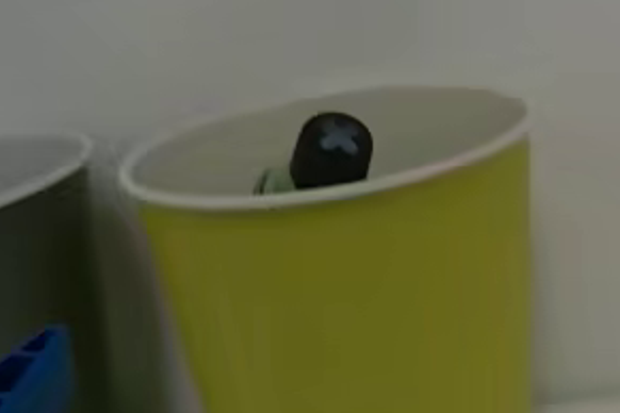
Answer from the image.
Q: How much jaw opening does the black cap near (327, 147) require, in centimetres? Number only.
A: 3.1
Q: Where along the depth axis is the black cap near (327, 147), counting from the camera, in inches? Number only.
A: 12.8
